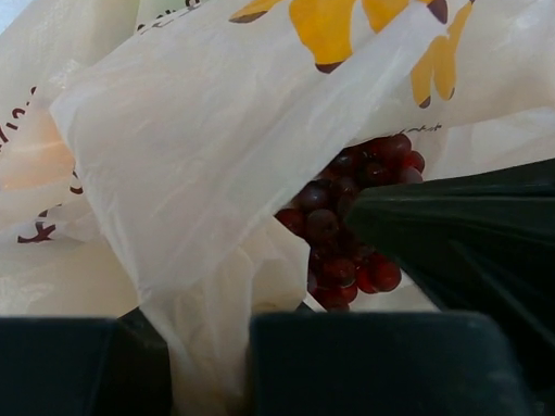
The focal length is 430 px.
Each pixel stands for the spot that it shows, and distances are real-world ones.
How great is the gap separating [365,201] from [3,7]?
0.205 m

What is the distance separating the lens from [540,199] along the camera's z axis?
11.5 cm

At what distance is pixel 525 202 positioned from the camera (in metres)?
0.116

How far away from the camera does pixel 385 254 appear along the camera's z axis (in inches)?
5.74

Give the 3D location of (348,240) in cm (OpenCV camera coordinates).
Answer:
(4.0, 1.9, 24.9)

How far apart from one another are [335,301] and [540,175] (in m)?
0.145

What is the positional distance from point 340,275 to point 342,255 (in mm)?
13

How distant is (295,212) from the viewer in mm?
251

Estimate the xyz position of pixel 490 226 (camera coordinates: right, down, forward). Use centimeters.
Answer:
(5.6, 0.5, 11.4)

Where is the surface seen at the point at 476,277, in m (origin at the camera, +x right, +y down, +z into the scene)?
(0.056, 0.020, 0.124)

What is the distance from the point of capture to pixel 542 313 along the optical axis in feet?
0.369

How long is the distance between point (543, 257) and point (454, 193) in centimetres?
3.1

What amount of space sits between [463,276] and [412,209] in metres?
0.024

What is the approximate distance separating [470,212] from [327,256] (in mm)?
133

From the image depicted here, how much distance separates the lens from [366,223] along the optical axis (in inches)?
5.66

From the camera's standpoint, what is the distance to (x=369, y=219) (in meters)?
0.142

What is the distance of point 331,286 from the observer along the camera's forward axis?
9.58 inches

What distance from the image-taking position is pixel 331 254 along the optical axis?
24.9cm
